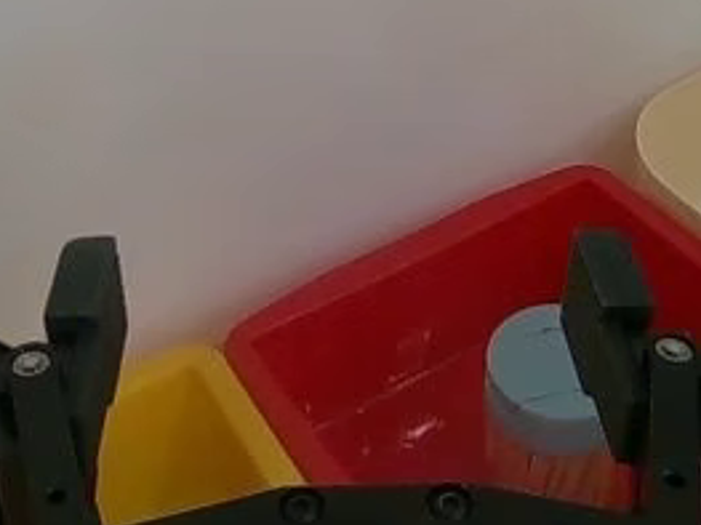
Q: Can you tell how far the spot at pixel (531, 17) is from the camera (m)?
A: 0.439 metres
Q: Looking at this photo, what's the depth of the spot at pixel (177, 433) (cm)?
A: 40.0 centimetres
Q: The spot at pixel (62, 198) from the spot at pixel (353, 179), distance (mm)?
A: 125 millimetres
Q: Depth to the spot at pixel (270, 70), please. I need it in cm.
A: 37.6 centimetres
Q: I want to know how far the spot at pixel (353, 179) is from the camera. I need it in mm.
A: 429 millimetres
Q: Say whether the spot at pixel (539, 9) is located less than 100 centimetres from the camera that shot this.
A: yes
